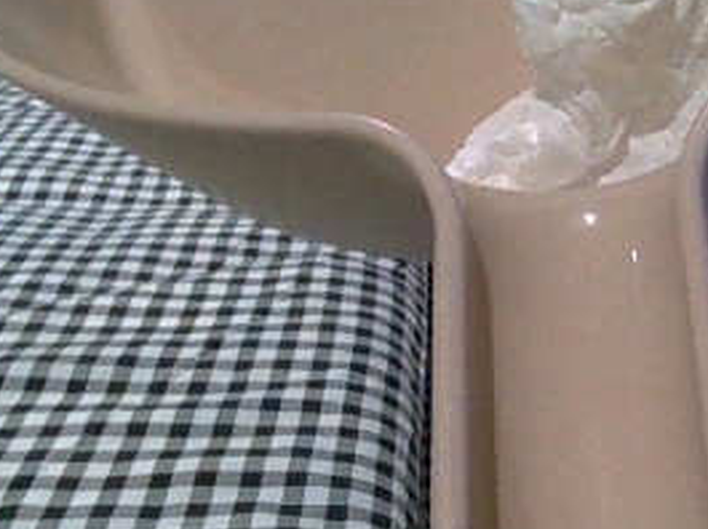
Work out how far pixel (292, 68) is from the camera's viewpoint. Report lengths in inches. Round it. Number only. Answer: 8
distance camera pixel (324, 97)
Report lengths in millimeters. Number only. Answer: 205
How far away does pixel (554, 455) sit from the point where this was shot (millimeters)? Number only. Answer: 92
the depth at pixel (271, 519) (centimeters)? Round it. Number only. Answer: 49
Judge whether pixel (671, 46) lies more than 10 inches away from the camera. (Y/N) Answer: N
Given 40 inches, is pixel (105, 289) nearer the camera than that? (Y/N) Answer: Y
